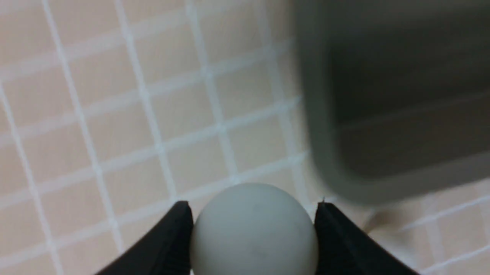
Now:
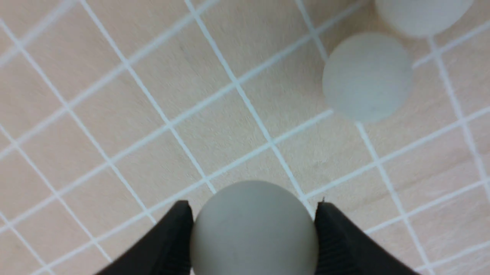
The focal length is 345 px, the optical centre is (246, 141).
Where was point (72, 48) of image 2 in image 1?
hidden
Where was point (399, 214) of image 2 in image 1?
out of view
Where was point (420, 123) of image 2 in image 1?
out of view
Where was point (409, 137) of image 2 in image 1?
out of view
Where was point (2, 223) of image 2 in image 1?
out of view
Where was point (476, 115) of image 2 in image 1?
out of view
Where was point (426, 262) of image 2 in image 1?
out of view
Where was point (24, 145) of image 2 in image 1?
out of view
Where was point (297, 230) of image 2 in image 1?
moved
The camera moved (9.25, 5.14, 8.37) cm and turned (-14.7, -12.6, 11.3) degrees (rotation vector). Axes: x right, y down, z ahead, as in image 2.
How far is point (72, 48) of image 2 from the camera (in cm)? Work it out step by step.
Match in image 1: hidden, so can't triangulate
Estimated depth ~ 18.6 cm
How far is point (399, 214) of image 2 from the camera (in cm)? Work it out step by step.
Match in image 1: out of view, so can't triangulate
Estimated depth ~ 20.5 cm
